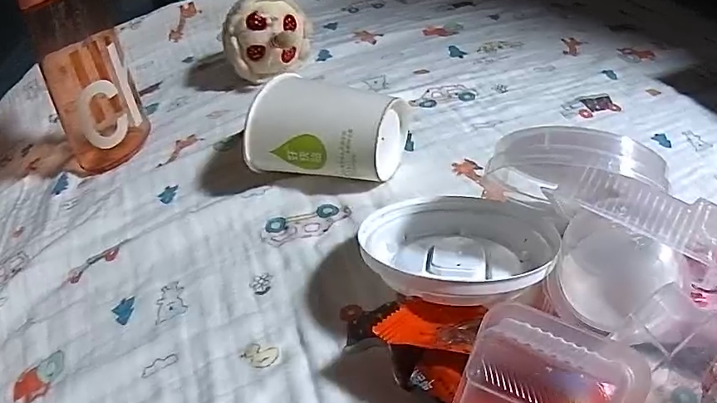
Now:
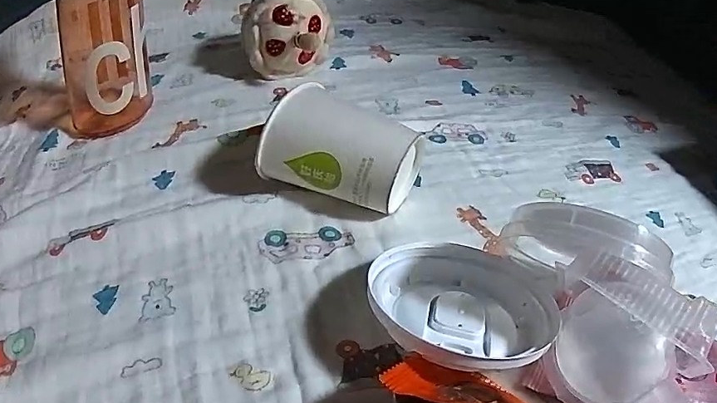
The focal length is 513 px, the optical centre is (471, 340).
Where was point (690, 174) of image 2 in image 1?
[695, 92]
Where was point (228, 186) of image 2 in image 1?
[228, 187]
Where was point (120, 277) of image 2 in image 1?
[136, 289]
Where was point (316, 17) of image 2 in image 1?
[289, 15]
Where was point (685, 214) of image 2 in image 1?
[693, 132]
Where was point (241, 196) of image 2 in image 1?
[240, 193]
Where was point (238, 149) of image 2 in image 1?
[233, 152]
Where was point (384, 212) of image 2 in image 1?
[376, 180]
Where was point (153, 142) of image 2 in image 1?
[155, 163]
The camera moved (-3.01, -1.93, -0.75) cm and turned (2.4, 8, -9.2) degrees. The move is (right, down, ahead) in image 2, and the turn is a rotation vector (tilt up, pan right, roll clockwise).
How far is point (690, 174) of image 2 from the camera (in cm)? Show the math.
Match in image 1: (695, 92)
Lens distortion: too large to triangulate
Depth by eye ≈ 44.1 cm
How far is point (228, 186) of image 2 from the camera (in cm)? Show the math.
Match in image 1: (228, 187)
Lens distortion: too large to triangulate
Depth by eye ≈ 29.3 cm
